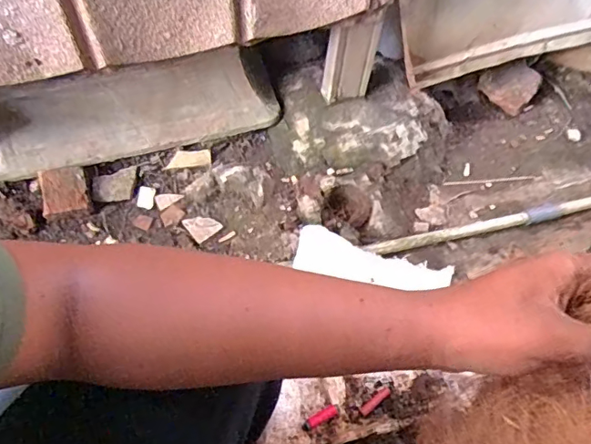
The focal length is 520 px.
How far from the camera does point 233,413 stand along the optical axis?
443 millimetres

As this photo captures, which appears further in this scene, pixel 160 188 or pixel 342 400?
pixel 160 188

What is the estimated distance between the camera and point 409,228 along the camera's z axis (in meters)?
0.939

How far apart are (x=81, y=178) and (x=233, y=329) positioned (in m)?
0.666

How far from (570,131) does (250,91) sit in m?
0.666

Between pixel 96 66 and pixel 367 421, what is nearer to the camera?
pixel 96 66

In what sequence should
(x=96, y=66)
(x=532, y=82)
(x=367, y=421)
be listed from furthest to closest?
(x=532, y=82)
(x=367, y=421)
(x=96, y=66)

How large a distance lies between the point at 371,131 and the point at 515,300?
67.1 centimetres

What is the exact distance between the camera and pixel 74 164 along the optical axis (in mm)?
905

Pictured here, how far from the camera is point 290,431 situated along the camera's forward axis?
0.731m

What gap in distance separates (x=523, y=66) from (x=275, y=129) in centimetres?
56.6

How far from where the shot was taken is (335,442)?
28.83 inches

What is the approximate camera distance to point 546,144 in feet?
3.538

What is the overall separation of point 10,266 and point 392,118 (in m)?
0.750

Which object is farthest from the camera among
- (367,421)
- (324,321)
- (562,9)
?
(562,9)

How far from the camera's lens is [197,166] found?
94.0 centimetres

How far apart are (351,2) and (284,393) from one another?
0.566 metres

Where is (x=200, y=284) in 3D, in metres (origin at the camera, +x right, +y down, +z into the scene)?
(-0.063, 0.042, 0.338)

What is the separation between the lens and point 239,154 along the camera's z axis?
0.960m

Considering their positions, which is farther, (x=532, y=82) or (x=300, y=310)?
(x=532, y=82)

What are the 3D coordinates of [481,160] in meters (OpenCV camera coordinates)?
(0.369, -0.121, 1.047)

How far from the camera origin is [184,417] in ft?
1.429

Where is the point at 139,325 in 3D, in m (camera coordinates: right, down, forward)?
(-0.101, 0.067, 0.328)
